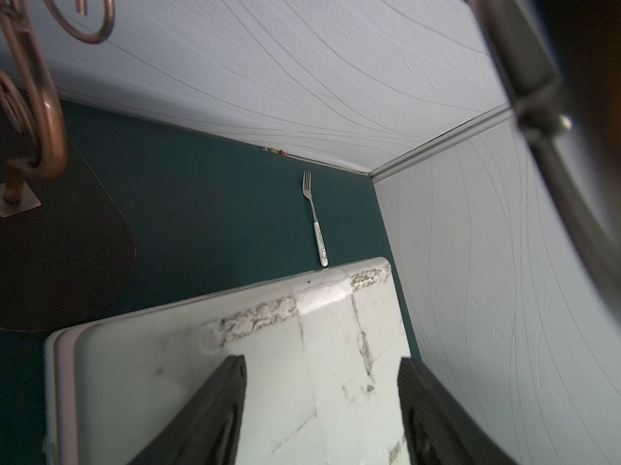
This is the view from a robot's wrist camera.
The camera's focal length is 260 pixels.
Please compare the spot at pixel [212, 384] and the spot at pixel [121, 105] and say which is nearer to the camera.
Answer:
spot at pixel [212, 384]
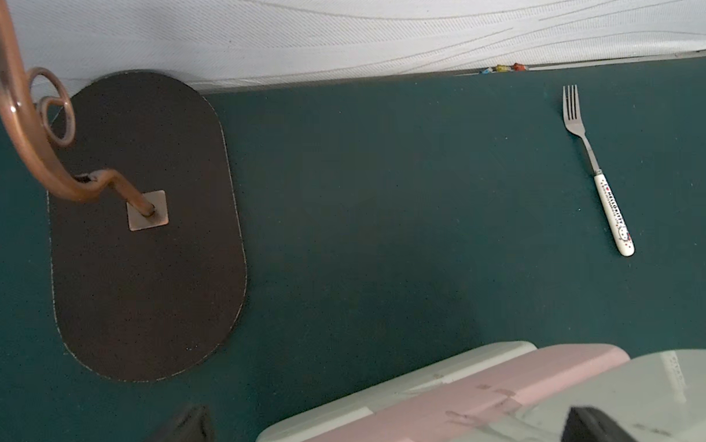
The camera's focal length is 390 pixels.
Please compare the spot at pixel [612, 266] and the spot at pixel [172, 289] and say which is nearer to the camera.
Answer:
spot at pixel [172, 289]
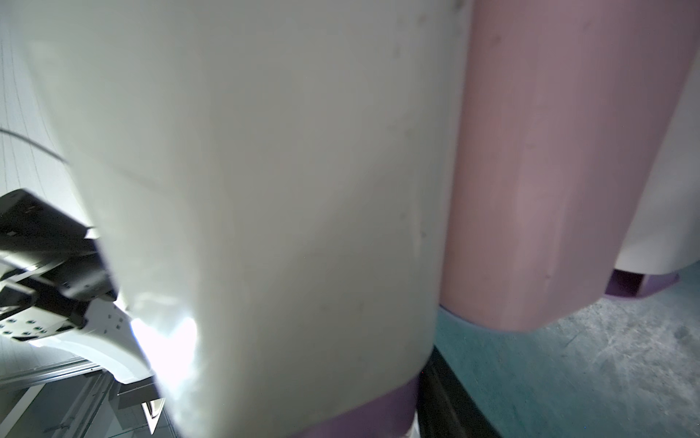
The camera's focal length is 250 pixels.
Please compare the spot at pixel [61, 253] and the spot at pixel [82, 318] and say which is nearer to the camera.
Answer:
spot at pixel [61, 253]
